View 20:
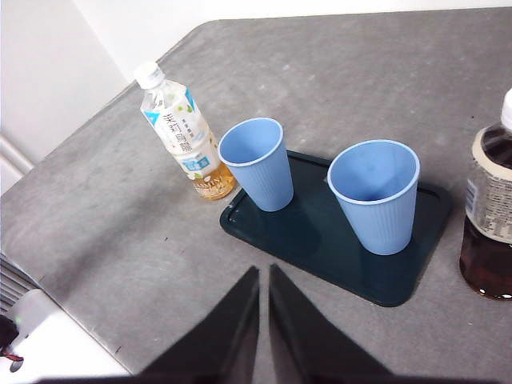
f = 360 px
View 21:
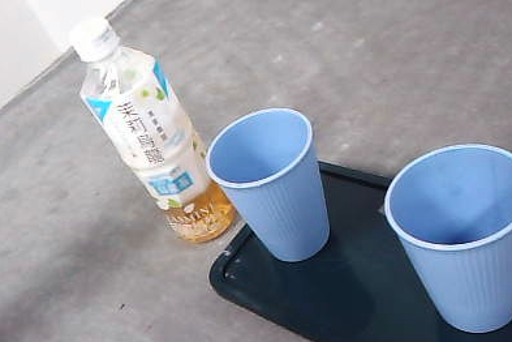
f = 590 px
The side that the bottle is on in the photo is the left.
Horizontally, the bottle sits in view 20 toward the left.
